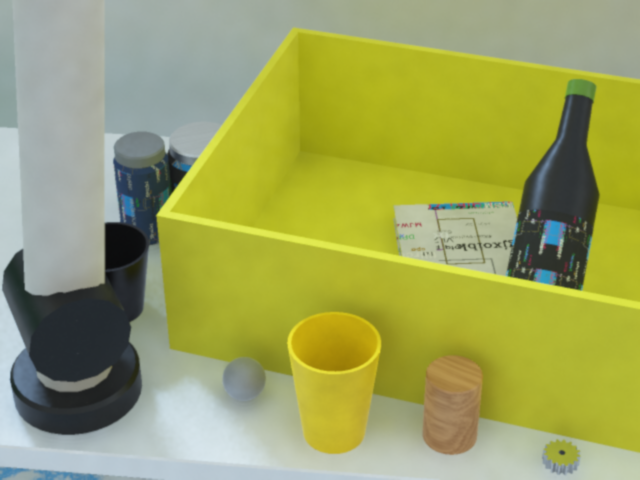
Distance from pixel (386, 186) to the ball at (244, 378)? 0.40m
camera to the cup at (334, 393) distance pls 1.16m
Need the closer of pixel (386, 186) and the cylinder at (452, 404) to the camera. the cylinder at (452, 404)
